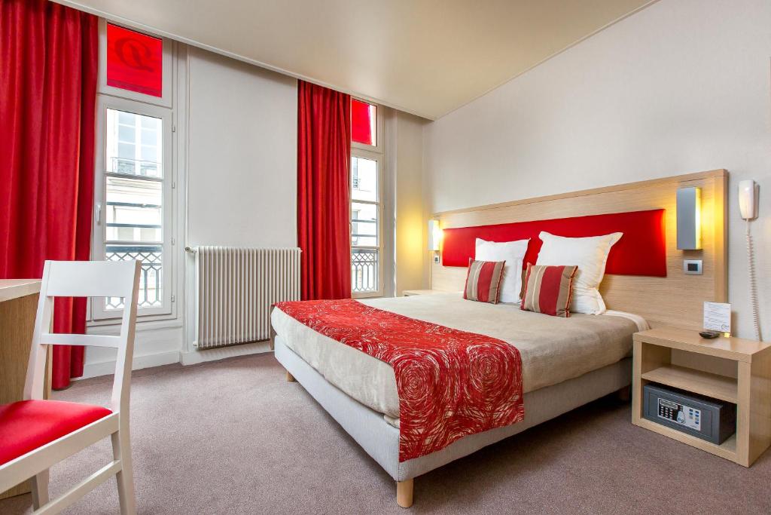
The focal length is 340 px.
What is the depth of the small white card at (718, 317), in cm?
200.8
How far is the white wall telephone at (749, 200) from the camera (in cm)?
196.7
